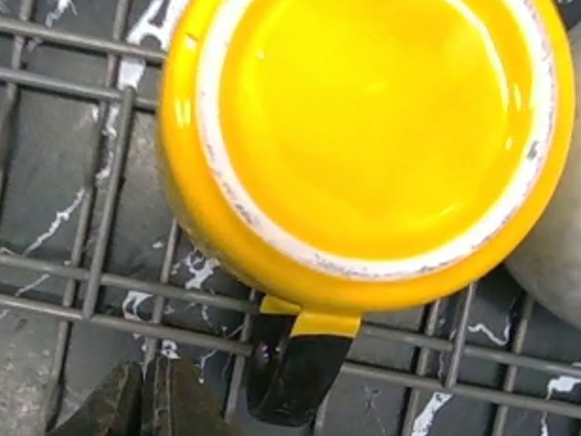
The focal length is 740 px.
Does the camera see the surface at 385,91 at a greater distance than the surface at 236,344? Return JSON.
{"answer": false}
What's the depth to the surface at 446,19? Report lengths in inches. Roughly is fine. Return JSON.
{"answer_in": 6}
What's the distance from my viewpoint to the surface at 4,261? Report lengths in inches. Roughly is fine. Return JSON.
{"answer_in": 9}
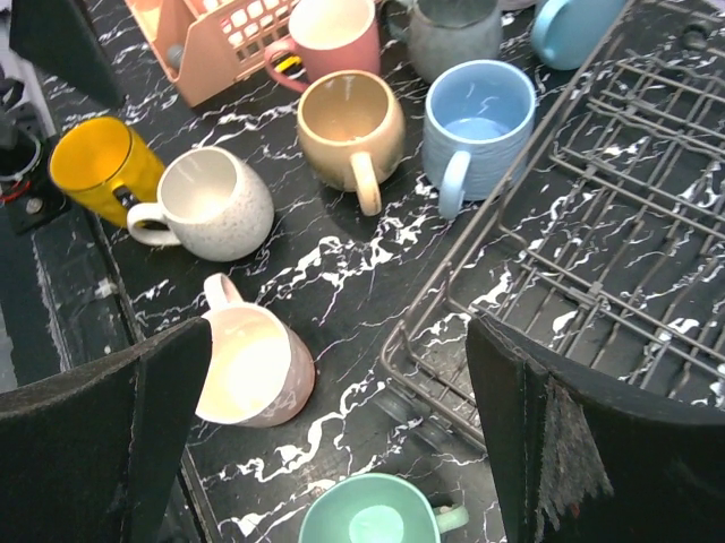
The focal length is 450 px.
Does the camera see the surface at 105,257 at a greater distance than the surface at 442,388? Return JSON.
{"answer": true}
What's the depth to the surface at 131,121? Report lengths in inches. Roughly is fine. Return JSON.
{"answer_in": 22}
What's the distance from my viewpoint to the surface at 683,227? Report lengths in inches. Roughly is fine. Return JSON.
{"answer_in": 16}
